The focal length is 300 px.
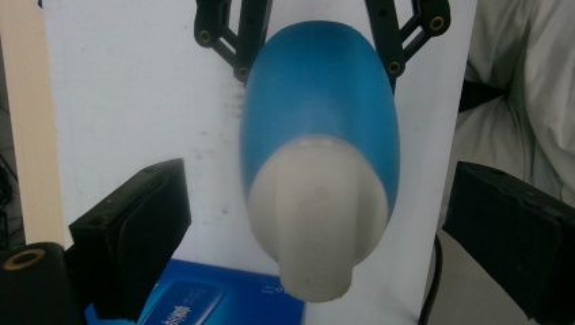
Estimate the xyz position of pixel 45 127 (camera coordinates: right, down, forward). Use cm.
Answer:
(-34.2, -4.9, 41.2)

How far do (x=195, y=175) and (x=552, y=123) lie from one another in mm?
446

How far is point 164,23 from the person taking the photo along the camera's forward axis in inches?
13.68

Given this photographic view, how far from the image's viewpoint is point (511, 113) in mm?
441

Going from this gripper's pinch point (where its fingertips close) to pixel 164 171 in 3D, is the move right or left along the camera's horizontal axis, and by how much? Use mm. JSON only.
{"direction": "left", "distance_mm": 45}

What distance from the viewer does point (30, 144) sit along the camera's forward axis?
16.64 inches

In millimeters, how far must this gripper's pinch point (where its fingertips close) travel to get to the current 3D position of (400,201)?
264

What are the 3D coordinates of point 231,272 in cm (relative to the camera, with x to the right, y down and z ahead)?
(-7.4, 14.4, 38.3)

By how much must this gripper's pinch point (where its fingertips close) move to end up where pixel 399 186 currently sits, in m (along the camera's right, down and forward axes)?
(0.120, 0.020, 0.227)

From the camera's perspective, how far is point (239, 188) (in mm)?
371

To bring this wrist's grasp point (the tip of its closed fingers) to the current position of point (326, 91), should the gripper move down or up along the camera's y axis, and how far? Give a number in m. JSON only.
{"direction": "up", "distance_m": 0.027}

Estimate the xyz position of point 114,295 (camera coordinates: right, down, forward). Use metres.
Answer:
(-0.038, 0.029, 0.063)

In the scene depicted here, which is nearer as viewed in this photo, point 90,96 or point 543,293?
point 543,293

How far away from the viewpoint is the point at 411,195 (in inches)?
13.43

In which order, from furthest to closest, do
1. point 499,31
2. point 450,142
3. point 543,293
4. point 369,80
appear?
point 499,31 > point 450,142 > point 369,80 > point 543,293

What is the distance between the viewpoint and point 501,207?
0.240ft

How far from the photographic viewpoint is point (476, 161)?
0.439 metres

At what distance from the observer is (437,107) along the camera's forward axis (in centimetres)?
32.0

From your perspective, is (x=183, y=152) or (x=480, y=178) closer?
(x=480, y=178)

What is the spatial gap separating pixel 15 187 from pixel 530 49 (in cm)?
174.1

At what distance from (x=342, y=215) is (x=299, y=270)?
18 millimetres

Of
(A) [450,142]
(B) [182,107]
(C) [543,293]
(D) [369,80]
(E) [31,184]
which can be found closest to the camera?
(C) [543,293]

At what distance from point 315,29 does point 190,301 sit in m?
0.321

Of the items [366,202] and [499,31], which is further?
[499,31]

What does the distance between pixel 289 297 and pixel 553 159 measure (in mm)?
377

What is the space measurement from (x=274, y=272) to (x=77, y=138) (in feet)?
1.048

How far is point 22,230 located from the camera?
1273 mm
